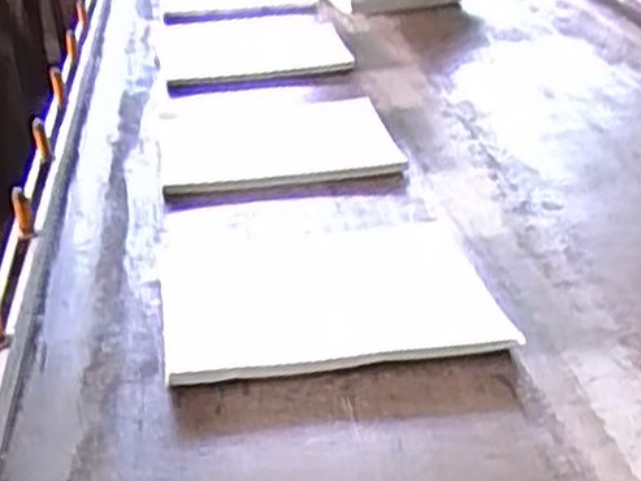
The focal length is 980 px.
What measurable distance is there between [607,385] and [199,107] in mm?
794

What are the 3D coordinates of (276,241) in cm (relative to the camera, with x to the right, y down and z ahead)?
(-4.5, 0.1, 100.4)

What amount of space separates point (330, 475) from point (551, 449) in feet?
0.50

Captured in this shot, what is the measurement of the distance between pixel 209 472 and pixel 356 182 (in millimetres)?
490

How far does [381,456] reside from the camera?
25.90 inches

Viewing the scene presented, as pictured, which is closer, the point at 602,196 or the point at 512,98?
the point at 602,196

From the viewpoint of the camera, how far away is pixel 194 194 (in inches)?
40.50

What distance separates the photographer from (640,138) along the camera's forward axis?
116.7 cm

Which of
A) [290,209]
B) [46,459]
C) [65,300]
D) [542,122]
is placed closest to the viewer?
[46,459]

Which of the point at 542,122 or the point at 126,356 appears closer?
the point at 126,356

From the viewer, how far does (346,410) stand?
0.71 metres

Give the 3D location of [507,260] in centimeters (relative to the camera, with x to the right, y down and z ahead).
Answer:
(17.5, 1.9, 91.5)

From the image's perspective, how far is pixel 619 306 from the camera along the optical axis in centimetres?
82.9

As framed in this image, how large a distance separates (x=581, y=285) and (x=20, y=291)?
0.49m

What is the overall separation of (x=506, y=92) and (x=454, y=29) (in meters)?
0.40

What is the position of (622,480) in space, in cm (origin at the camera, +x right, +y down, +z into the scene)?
(19.5, 15.5, 62.7)

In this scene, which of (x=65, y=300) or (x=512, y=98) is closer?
(x=65, y=300)

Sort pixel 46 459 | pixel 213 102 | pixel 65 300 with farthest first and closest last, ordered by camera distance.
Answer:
pixel 213 102 > pixel 65 300 > pixel 46 459

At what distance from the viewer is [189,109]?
53.04 inches

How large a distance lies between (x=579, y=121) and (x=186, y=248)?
55.5 cm

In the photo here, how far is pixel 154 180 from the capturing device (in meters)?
1.14

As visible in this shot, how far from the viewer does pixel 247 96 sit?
4.480ft

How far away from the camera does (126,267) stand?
91.3cm
